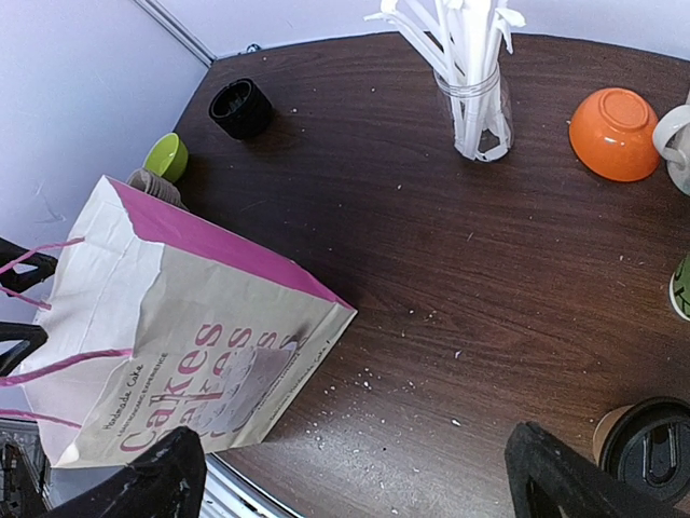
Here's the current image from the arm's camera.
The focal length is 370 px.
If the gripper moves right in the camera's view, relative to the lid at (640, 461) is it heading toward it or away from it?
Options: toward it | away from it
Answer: toward it
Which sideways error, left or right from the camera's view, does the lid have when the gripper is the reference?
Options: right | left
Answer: right
